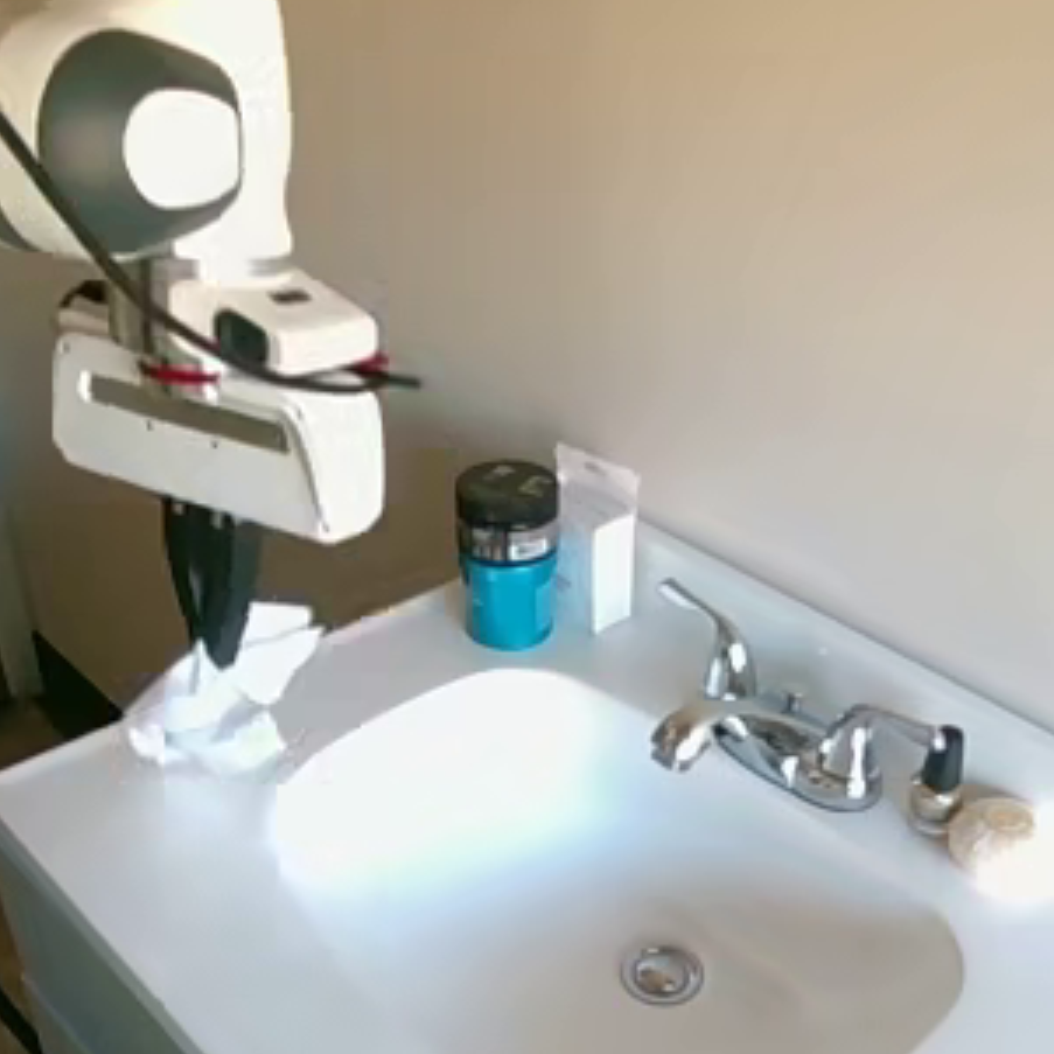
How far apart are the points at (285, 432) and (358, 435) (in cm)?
3.4
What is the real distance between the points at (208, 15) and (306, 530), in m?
0.223
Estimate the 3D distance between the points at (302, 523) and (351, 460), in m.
0.039
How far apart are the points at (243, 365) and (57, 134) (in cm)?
13.3
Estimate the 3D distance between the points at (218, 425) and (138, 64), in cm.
18.1
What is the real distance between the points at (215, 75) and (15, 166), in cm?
9.5
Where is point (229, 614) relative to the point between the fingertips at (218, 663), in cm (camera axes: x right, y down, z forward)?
1.3, -2.5, -2.5
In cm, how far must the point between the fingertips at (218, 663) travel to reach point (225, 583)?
5.8
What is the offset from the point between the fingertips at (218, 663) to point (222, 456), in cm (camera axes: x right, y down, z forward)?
2.3, -10.0, -7.7
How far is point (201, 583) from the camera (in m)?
0.721
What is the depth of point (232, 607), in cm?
72.6
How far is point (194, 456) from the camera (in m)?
0.684
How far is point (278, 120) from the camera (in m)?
0.627
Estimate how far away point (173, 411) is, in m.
0.686
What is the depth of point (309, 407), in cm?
62.7
